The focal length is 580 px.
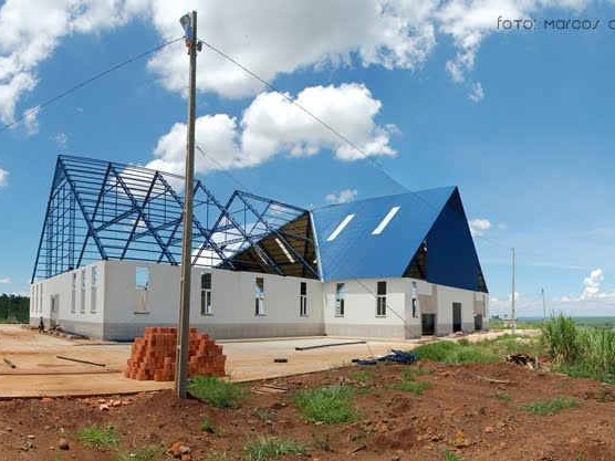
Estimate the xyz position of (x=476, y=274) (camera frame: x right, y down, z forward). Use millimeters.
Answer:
(14267, 3754, 48983)

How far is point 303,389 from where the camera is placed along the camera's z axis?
1363cm

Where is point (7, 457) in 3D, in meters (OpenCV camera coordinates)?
(-4.21, 3.18, 8.06)

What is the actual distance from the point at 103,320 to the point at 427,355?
17184 millimetres

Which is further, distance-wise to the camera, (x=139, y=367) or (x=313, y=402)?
(x=139, y=367)

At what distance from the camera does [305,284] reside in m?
40.2

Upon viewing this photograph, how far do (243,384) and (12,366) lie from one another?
27.4ft

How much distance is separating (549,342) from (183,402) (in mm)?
11006

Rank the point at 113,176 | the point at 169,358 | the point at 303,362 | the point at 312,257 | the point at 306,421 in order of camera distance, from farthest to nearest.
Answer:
the point at 312,257
the point at 113,176
the point at 303,362
the point at 169,358
the point at 306,421

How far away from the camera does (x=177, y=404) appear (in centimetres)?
1098

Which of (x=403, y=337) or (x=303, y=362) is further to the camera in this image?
(x=403, y=337)

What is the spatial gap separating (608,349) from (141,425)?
37.7 ft

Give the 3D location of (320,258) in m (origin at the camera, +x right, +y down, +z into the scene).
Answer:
(0.95, 2.09, 43.35)

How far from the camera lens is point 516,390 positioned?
12849mm

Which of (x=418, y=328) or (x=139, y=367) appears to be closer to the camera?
(x=139, y=367)

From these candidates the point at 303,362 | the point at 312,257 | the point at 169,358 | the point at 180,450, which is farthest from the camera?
the point at 312,257

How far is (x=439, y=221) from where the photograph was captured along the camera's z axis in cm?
4040

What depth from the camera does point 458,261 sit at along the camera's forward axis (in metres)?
44.6

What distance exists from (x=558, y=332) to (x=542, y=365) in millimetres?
1060

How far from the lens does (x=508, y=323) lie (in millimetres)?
70926

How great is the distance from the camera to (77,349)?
81.8 feet

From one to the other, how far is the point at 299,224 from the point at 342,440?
120 ft

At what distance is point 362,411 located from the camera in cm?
1137
